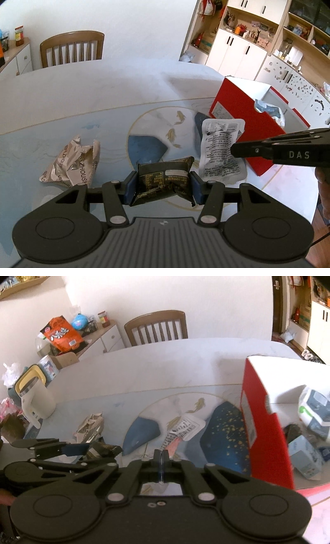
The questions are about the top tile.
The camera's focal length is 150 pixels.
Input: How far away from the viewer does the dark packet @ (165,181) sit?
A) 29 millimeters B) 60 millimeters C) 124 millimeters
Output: C) 124 millimeters
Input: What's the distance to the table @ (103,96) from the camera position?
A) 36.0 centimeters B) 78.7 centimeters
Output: A) 36.0 centimeters
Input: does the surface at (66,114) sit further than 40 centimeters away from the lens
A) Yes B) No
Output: B) No
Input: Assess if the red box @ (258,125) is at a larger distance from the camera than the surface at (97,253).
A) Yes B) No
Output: A) Yes
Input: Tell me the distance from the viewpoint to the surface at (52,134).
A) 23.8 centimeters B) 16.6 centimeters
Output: A) 23.8 centimeters
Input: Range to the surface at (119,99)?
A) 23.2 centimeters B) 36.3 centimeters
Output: B) 36.3 centimeters
